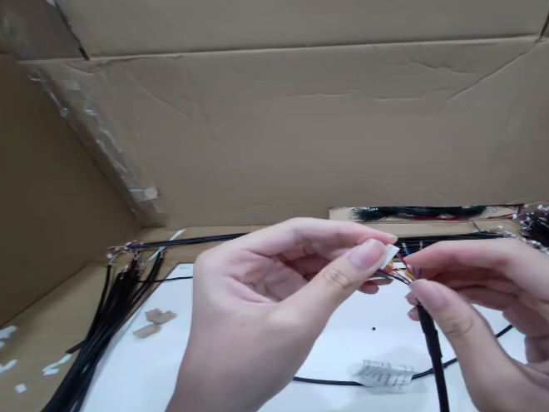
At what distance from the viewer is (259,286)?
125mm

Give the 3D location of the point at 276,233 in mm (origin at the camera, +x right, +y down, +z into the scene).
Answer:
(1, 15, 115)

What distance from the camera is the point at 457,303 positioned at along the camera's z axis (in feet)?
0.28

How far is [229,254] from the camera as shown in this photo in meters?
0.11

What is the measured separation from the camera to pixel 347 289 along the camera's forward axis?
0.316ft

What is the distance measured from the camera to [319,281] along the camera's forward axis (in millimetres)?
98

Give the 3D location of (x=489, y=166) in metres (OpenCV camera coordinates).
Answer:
(0.454, -0.118, 0.506)

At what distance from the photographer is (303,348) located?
84 mm

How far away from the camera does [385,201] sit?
61.2 cm

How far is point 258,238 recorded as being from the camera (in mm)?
116

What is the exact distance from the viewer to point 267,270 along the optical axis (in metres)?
0.12

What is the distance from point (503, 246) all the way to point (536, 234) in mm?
628

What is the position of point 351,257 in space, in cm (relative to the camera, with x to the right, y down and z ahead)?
(3.1, 2.8, 10.3)
